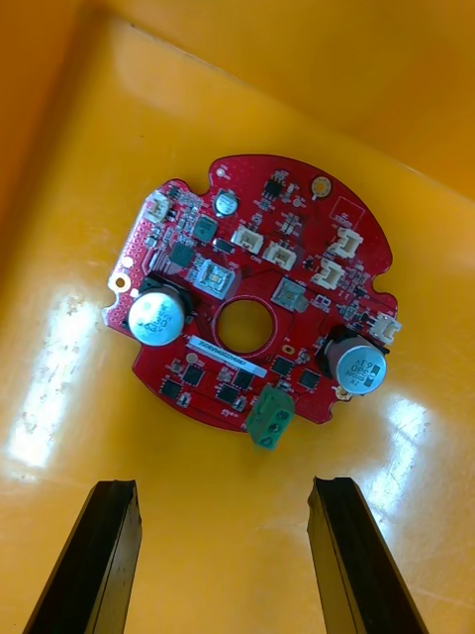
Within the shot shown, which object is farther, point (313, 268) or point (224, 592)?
point (224, 592)

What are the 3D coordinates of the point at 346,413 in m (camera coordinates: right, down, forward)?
(0.044, 0.039, 0.143)

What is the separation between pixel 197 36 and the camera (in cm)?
11.7

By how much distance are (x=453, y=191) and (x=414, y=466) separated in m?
0.104

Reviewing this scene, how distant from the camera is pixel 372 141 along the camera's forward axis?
13.2 cm

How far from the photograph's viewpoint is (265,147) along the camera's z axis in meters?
0.131

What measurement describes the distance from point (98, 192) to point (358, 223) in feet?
0.275

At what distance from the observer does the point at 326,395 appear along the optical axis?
5.30 inches

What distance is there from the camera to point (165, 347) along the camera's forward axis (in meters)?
0.128

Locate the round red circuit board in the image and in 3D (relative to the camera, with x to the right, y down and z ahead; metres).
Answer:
[252,317], at (0.008, 0.003, 0.131)

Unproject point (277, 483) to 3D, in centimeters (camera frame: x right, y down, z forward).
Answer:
(1.8, 6.5, 14.2)

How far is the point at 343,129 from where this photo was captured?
132 millimetres

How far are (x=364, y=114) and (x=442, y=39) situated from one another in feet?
0.121

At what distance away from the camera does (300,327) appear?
0.128 m

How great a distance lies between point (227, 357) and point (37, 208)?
0.078 m

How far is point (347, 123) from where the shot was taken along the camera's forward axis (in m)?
0.128
